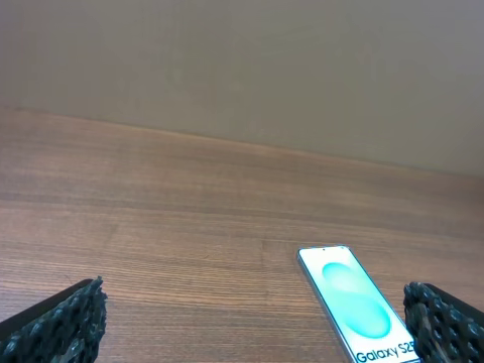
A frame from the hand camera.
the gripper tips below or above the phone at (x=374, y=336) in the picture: Above.
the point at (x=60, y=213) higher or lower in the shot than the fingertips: Higher.
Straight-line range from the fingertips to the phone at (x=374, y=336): 25 centimeters.
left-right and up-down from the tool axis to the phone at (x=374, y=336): 10 centimeters to the right / 18 centimeters down.
